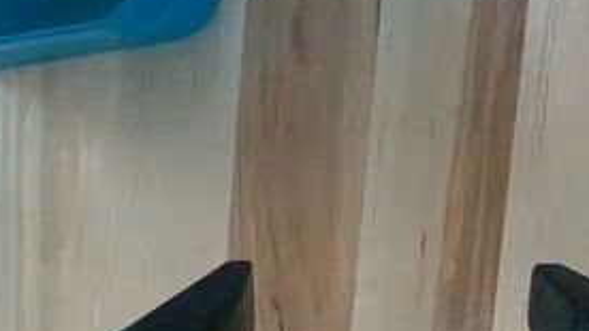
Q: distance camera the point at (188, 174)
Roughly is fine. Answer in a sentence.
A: The point at (188, 174) lies at roughly 236 mm from the camera.
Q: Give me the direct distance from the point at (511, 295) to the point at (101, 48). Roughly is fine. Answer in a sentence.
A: Measured in 3D, the distance from the point at (511, 295) to the point at (101, 48) is 152 mm.
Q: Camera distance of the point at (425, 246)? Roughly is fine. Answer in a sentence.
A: The point at (425, 246) lies at roughly 216 mm from the camera.
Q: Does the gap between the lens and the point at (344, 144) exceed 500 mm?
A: No.
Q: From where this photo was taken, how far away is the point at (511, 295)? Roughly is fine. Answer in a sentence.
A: Seen from the camera, the point at (511, 295) lies at a depth of 209 mm.
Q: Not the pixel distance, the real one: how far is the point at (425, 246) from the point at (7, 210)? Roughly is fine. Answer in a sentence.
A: The straight-line distance between the point at (425, 246) and the point at (7, 210) is 150 mm.
